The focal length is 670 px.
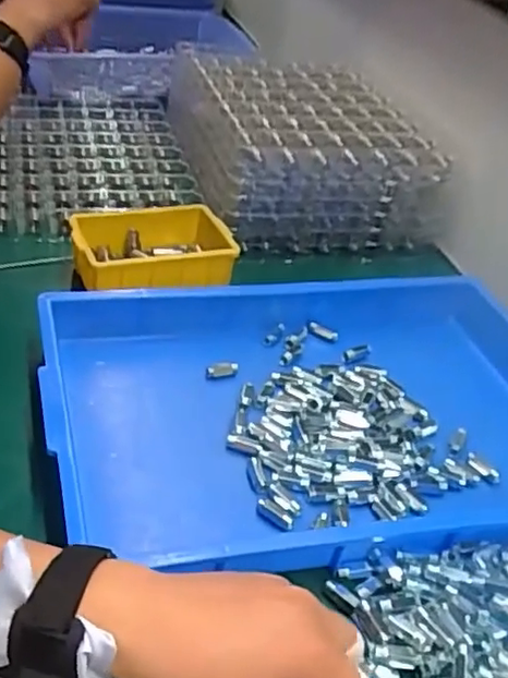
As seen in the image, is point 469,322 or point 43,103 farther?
point 43,103

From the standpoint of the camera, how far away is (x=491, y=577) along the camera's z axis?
422mm

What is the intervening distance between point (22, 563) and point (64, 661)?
0.164ft

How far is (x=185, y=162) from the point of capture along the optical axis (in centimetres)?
86.5

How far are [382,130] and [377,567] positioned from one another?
0.54 m

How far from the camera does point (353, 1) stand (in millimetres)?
1165

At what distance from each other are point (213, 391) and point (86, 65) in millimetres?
654

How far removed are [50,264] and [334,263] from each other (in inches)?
12.40

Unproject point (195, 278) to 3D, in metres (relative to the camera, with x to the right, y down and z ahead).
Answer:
(-0.057, -0.052, 0.632)

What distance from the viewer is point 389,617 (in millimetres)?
395

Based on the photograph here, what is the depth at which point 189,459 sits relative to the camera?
498 mm

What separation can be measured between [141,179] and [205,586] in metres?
0.63

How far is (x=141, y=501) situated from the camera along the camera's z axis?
1.500 ft

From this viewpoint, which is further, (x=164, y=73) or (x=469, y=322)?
(x=164, y=73)

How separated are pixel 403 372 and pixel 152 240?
284 mm

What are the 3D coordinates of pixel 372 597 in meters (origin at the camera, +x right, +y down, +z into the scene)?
(0.073, 0.164, 0.413)

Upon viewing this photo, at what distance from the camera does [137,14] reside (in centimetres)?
126.5

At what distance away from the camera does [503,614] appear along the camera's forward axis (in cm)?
39.7

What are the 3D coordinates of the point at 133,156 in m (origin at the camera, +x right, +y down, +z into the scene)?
(-0.163, -0.231, 0.912)

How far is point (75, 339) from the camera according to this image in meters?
0.58
